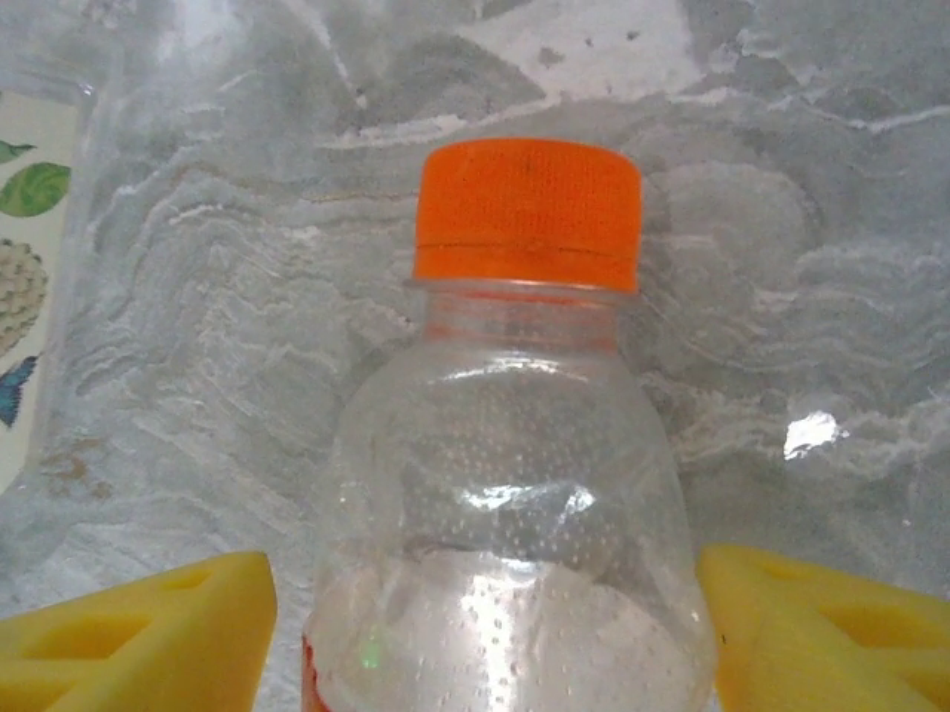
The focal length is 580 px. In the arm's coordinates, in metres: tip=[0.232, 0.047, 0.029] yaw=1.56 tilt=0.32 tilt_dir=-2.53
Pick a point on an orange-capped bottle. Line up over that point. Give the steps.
Orange-capped bottle: pixel (506, 562)
Going straight down, the gripper lands at: (483, 575)
Error right in the image ~ 0.006 m
Error up in the image ~ 0.011 m
Image right, in the arm's axes = (cos(yaw), sin(yaw)) = (cos(1.56), sin(1.56)) = (0.011, 1.000)
Image up, in the arm's axes = (-sin(yaw), cos(yaw)) = (-1.000, 0.011)
Move = error right * image right + error up * image up = 0.006 * (0.011, 1.000) + 0.011 * (-1.000, 0.011) = (-0.011, 0.006) m
New position = tip + move = (0.232, 0.047) + (-0.011, 0.006) = (0.221, 0.053) m
Distance to move = sqrt((-0.011)**2 + 0.006**2) = 0.013 m
Lined up already (within 0.02 m)? 0.013 < 0.02, so yes
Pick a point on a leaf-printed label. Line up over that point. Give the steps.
Leaf-printed label: pixel (31, 193)
Going straight down, the gripper lands at: (483, 575)
Error right in the image ~ -0.091 m
Error up in the image ~ 0.065 m
Image right, in the arm's axes = (cos(yaw), sin(yaw)) = (cos(1.56), sin(1.56)) = (0.011, 1.000)
Image up, in the arm's axes = (-sin(yaw), cos(yaw)) = (-1.000, 0.011)
Move = error right * image right + error up * image up = -0.091 * (0.011, 1.000) + 0.065 * (-1.000, 0.011) = (-0.066, -0.090) m
New position = tip + move = (0.232, 0.047) + (-0.066, -0.090) = (0.166, -0.043) m
Distance to move = sqrt((-0.066)**2 + (-0.090)**2) = 0.112 m
Lined up already (within 0.02 m)? 0.112 >= 0.02, so no
